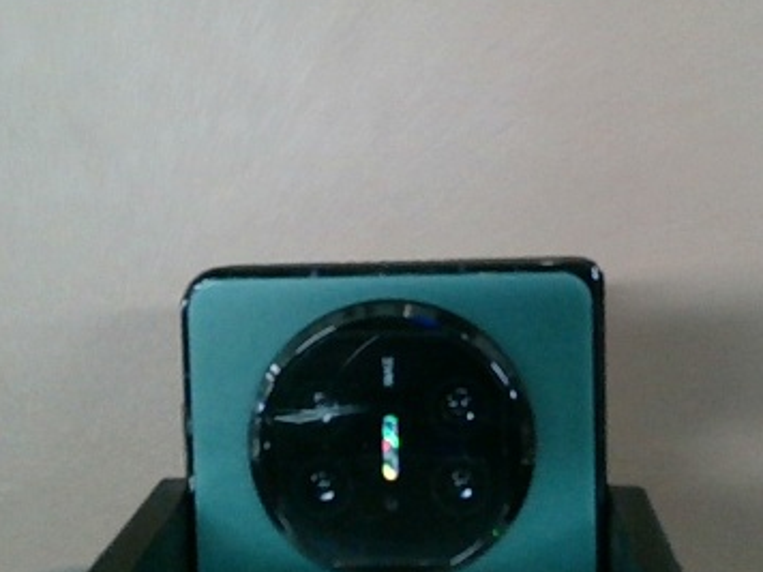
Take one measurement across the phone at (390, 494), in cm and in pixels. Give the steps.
Actual span: about 7.1 cm
Endpoints: (194, 497), (605, 491)
Apparent span = sqrt((605 - 194)^2 + (497 - 491)^2) = 411 px
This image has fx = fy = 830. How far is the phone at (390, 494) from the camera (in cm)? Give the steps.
Depth = focal length * actual span / apparent span = 830 * 7.1 / 411 = 14.3 cm
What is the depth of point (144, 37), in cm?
21.2
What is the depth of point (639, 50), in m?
0.21
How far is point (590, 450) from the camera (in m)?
0.14
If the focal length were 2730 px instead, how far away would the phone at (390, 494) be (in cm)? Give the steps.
Depth = focal length * actual span / apparent span = 2730 * 7.1 / 411 = 47.2 cm
